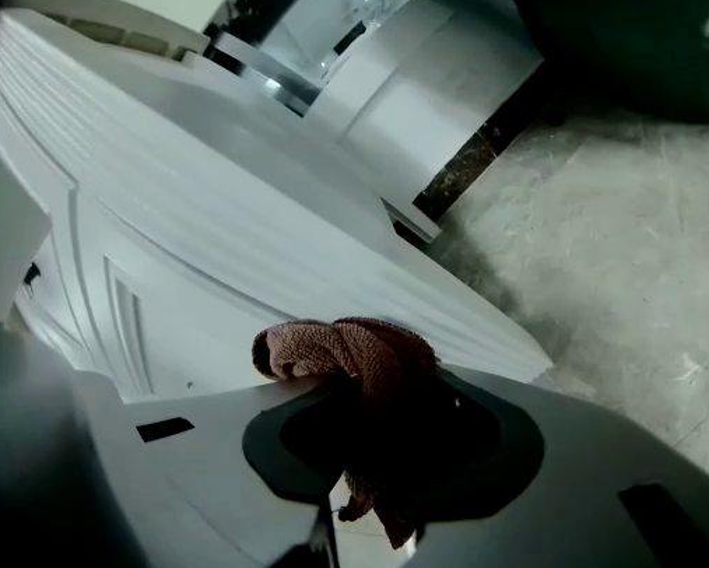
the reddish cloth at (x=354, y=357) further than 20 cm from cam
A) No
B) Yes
A)
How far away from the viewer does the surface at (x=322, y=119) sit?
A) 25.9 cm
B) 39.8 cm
B)
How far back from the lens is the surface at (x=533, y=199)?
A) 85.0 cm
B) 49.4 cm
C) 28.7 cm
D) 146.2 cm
C)
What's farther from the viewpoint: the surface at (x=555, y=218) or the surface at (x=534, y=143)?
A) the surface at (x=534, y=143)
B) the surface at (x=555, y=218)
A)
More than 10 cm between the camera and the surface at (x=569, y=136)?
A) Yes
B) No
A)
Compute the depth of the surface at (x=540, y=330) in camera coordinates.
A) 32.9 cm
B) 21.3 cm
B)
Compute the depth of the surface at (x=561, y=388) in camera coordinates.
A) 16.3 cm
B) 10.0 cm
A)
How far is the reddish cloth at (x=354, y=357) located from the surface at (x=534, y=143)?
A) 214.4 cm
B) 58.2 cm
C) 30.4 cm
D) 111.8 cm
B)
